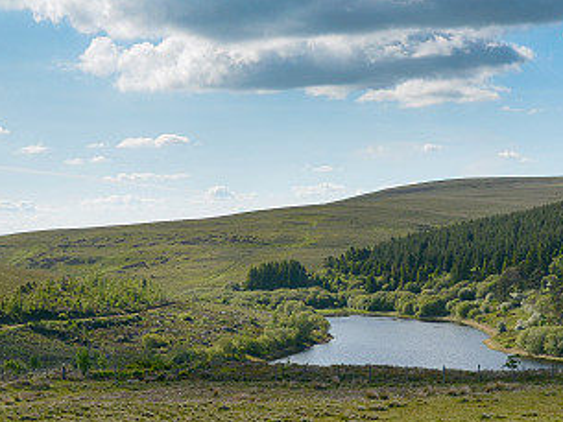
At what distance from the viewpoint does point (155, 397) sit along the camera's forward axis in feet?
219

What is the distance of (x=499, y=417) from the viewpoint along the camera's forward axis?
47762mm

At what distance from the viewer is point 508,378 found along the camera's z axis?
69.7 meters

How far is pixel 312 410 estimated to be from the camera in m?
54.8

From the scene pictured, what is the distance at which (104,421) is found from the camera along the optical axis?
179 ft

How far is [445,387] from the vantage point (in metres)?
65.0

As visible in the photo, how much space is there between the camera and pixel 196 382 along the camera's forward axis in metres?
77.8

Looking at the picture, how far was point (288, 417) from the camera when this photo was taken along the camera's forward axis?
5233cm

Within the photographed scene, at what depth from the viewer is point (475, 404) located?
178 feet
